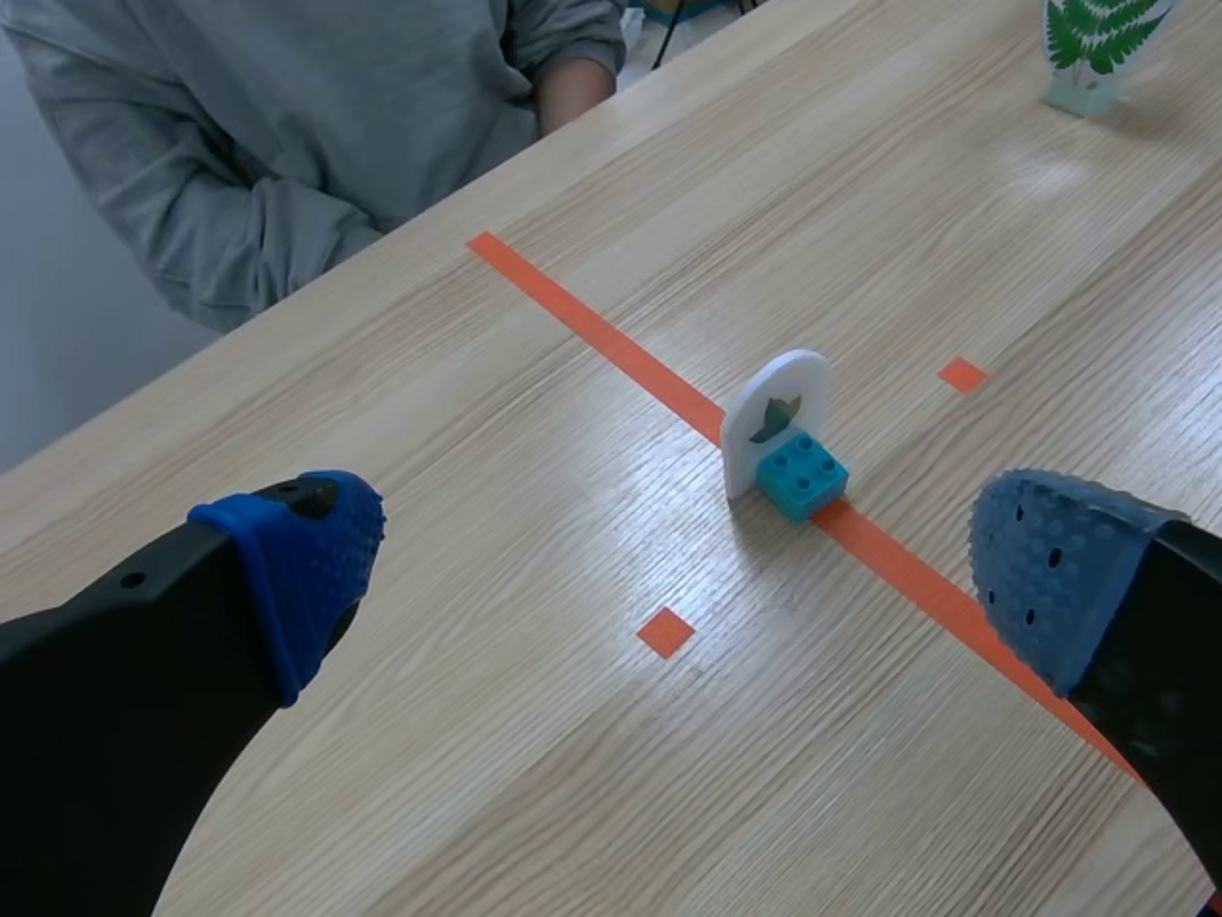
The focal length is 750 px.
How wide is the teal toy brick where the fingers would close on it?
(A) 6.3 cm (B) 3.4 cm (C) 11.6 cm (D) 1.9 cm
B
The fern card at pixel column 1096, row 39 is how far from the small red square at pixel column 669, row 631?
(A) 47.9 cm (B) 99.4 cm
A
